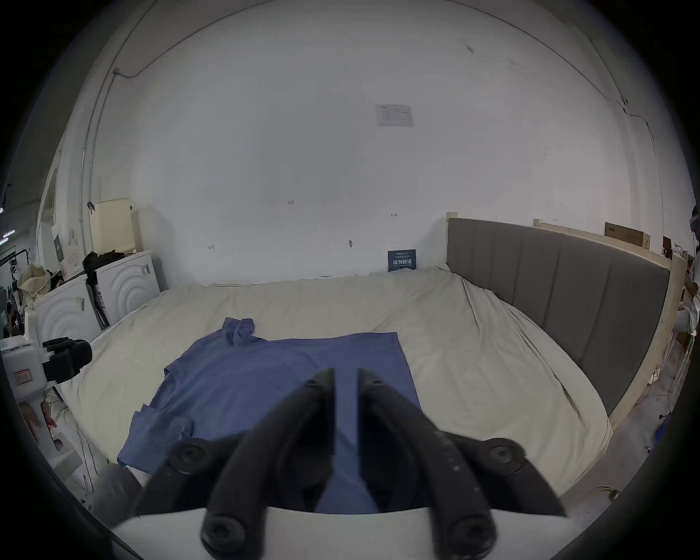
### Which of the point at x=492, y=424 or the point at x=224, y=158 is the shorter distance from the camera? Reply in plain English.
That's the point at x=492, y=424.

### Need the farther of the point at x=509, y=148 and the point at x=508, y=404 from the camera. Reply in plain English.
Looks like the point at x=509, y=148.

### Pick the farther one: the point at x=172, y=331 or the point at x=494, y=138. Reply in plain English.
The point at x=494, y=138, it's more distant.

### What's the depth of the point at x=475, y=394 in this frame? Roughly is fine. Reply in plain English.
I'd estimate 33 cm.

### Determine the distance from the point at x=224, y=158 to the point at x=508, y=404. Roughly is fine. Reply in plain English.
It's about 172 cm.

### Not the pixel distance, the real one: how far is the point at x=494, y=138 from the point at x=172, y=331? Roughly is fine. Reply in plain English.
approx 210 cm

